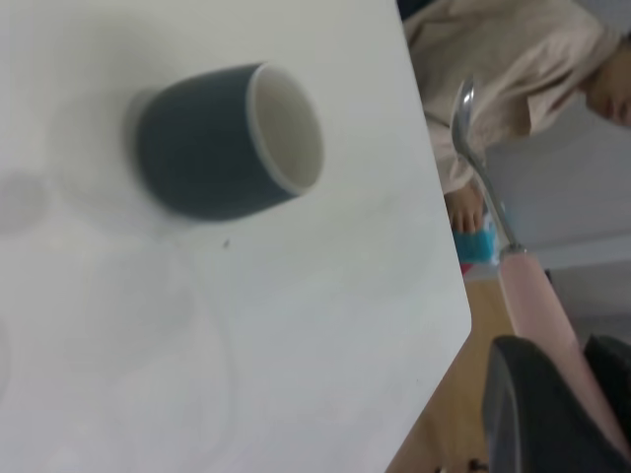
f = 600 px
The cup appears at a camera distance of 328 mm.
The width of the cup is 112 mm.
